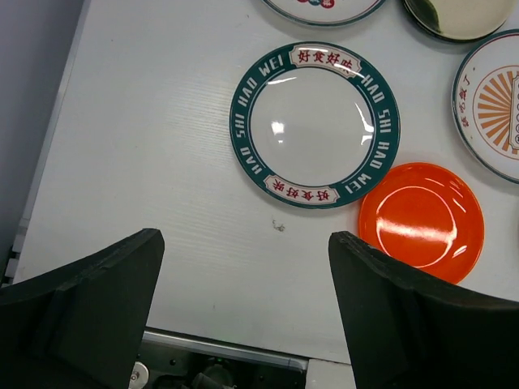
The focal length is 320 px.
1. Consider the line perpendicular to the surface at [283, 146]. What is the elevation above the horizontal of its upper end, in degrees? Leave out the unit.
89
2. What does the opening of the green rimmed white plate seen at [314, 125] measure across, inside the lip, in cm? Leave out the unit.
18.7
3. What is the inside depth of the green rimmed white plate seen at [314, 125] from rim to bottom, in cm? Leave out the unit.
1.8
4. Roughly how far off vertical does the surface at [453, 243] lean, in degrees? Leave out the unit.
83
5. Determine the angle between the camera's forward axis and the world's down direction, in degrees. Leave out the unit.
6
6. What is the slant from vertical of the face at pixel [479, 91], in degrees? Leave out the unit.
88
